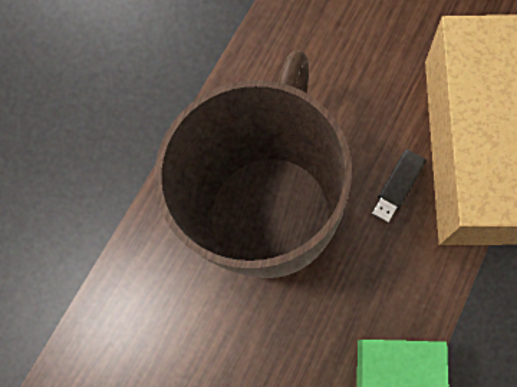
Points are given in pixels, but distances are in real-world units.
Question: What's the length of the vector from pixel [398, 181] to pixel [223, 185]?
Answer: 11.7 cm

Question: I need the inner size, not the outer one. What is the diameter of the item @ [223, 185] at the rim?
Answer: 9.1 cm

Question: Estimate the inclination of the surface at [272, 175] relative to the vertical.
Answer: 90°

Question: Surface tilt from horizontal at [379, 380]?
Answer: 0°

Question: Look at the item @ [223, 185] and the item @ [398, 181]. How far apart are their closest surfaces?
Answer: 2.5 cm

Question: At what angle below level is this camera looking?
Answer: 73°

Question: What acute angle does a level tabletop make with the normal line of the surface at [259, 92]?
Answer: 3°

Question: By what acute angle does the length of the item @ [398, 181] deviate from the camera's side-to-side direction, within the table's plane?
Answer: 58°

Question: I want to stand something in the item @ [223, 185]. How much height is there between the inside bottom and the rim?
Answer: 9.5 cm

